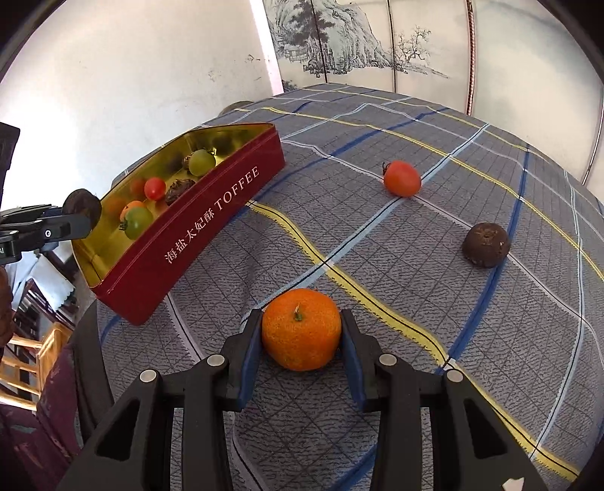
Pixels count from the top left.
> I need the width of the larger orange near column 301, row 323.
Roughly 3.6 cm
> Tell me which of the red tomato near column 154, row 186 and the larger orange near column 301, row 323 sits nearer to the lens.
The larger orange
